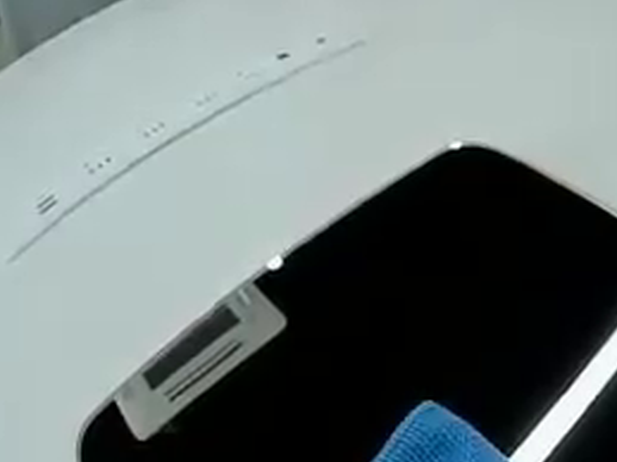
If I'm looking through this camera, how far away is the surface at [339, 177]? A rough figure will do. It's about 10 in away.
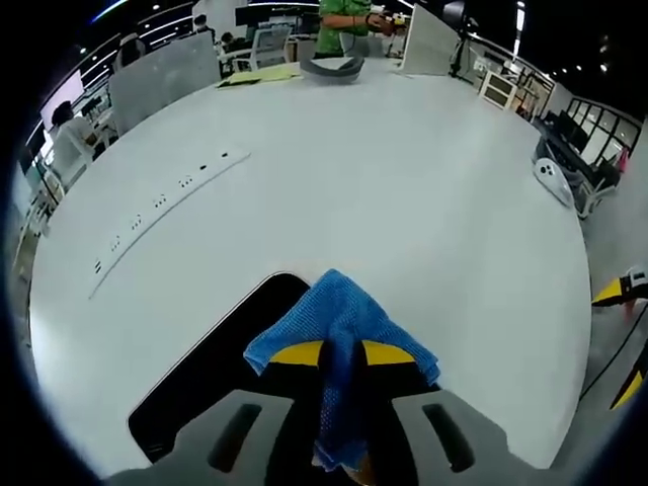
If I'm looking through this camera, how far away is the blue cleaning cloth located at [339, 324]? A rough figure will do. It's about 5 in away.
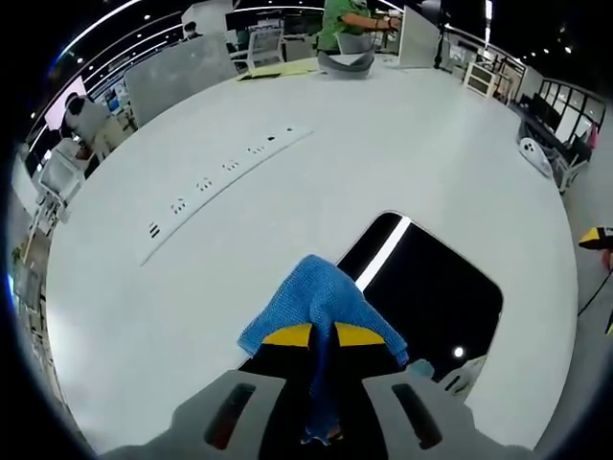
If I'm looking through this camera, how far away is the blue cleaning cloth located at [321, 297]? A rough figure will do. It's about 4 in away.
